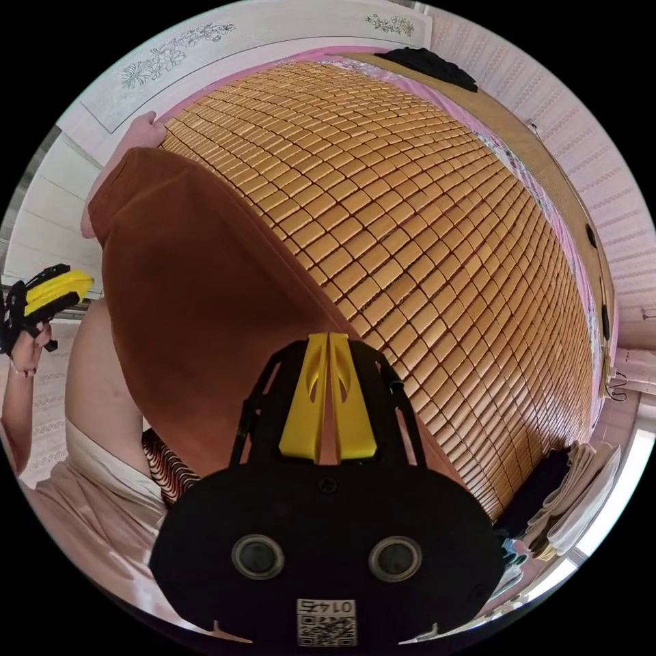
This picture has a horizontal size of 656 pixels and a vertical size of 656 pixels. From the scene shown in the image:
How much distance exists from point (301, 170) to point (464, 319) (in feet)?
0.962

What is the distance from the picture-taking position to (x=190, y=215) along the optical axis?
183mm

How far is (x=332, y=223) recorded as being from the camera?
202mm

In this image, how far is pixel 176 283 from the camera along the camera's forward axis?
182 mm

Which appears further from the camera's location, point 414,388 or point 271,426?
point 414,388

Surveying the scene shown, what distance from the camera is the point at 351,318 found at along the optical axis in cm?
20.2

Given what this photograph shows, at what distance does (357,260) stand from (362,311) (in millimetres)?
58

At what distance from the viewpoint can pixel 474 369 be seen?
0.707 feet

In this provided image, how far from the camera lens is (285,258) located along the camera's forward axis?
0.193 metres

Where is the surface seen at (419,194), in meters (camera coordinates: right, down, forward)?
(0.125, -0.194, 0.207)

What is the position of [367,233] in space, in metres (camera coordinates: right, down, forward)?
(0.044, -0.119, 0.205)

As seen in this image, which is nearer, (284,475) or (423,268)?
(284,475)

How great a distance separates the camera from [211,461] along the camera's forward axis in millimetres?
182

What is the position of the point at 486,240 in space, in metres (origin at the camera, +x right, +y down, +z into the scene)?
(0.238, -0.143, 0.213)

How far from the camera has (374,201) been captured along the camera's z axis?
8.09 inches

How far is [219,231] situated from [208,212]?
0.038m

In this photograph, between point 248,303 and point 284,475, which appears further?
point 248,303

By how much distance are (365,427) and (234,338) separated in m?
0.169

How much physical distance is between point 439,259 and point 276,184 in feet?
0.759

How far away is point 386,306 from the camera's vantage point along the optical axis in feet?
0.678

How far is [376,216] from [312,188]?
88 millimetres
